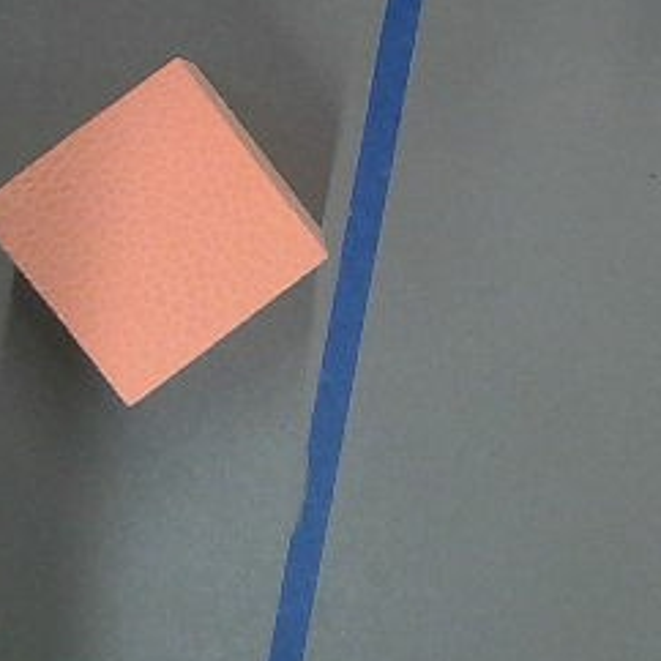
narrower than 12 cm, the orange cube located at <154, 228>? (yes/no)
Yes
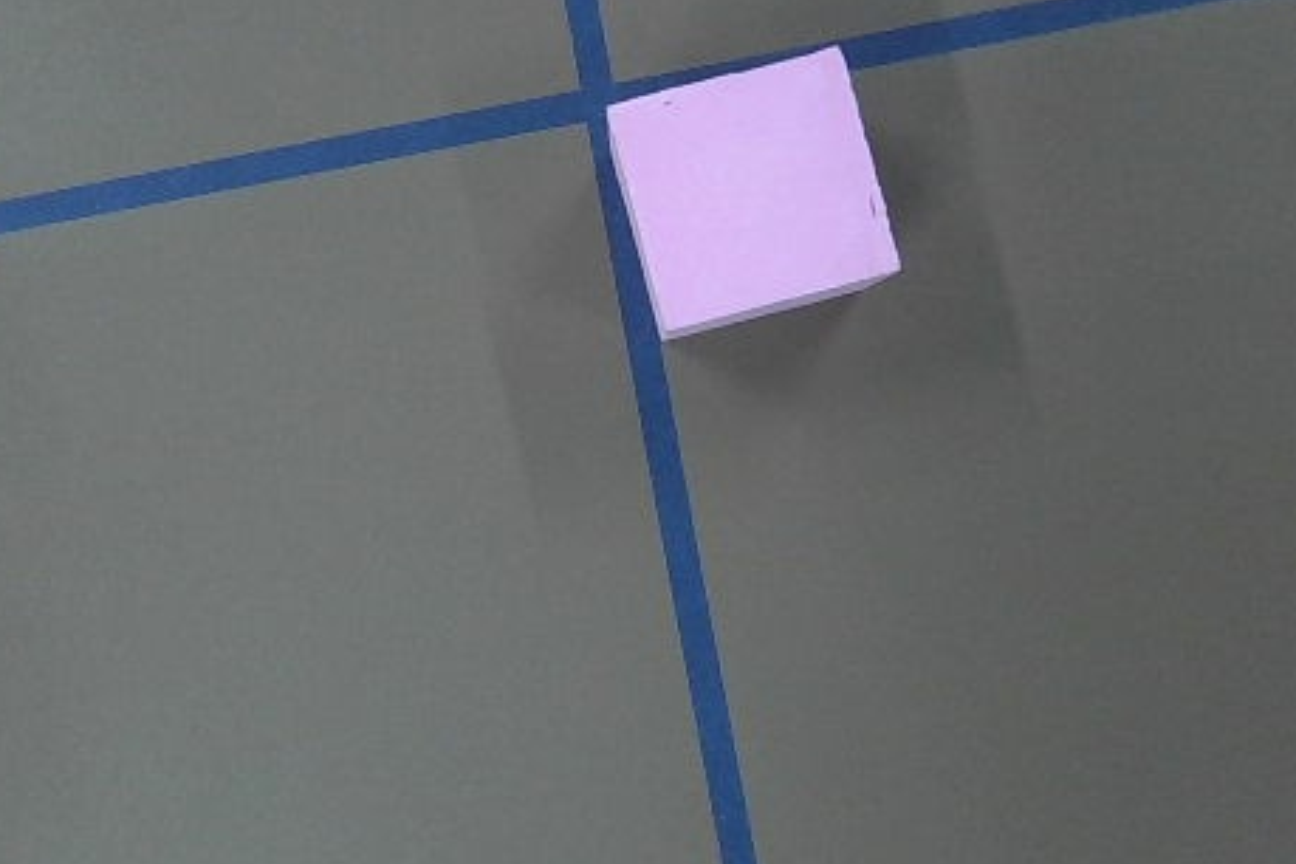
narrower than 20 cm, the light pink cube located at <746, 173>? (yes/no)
Yes
